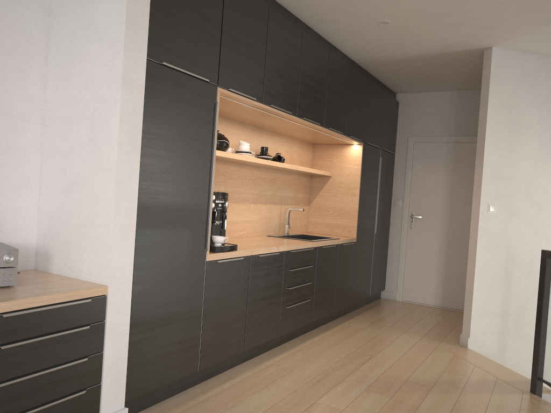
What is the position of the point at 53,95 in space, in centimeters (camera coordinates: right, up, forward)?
(-120, 60, 258)

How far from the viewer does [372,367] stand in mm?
3613

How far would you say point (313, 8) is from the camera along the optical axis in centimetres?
366

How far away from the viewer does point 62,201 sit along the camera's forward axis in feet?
8.26

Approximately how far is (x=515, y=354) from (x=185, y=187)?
3.52 metres

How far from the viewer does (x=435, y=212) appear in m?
5.99

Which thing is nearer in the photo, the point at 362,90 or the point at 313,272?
the point at 313,272

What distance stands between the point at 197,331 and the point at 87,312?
0.87 metres

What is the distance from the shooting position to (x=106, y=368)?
235 centimetres

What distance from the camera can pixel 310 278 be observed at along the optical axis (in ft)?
14.1

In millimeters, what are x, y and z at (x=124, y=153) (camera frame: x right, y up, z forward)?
(-746, 261, 2351)

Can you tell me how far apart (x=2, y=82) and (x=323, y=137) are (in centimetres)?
310

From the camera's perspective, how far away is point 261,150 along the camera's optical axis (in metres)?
4.28

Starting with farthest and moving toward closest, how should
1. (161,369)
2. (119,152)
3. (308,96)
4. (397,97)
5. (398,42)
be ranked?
(397,97) > (398,42) > (308,96) > (161,369) > (119,152)

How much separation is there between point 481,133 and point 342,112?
4.21 feet

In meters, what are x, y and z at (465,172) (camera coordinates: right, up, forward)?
(2.32, 0.41, 5.82)

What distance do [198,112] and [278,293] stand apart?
5.50 feet

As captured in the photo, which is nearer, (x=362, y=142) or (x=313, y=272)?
(x=313, y=272)

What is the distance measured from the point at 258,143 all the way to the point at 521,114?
7.90 feet

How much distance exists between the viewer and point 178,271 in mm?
2767

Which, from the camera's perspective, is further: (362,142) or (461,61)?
(362,142)

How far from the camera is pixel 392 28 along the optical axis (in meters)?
3.96

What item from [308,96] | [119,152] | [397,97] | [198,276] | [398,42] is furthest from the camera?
[397,97]
